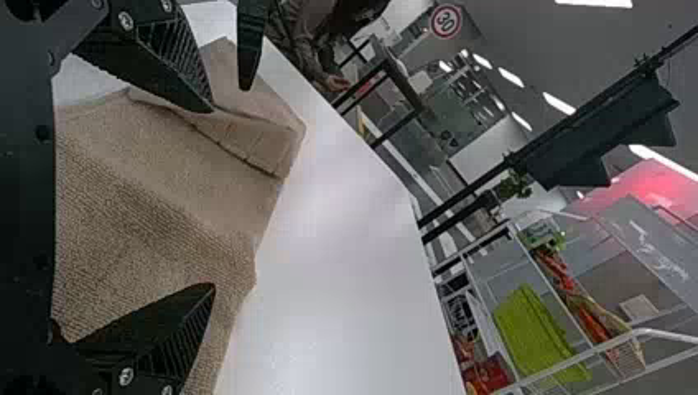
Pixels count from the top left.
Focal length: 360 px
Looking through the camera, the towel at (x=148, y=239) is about 227 mm away.
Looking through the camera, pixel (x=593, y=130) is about 1876 mm away.
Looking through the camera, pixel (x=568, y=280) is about 1489 mm away.
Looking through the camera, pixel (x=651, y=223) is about 1561 mm away.
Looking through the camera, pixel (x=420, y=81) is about 1903 mm away.
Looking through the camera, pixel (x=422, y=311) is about 527 mm away.
